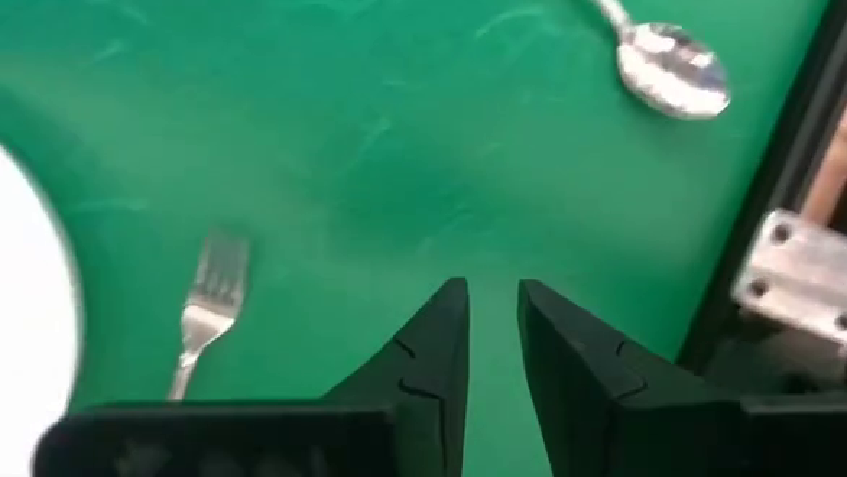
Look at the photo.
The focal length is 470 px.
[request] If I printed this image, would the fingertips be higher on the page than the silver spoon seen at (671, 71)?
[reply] no
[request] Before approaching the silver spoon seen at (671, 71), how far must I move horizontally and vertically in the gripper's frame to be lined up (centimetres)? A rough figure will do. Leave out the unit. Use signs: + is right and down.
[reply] (10, -4)
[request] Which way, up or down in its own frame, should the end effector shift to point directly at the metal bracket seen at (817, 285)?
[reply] down
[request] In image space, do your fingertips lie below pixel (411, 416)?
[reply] no
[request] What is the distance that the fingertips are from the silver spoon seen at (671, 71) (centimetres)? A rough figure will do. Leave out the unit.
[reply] 18
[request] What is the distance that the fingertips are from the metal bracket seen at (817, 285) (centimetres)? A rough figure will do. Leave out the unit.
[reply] 23
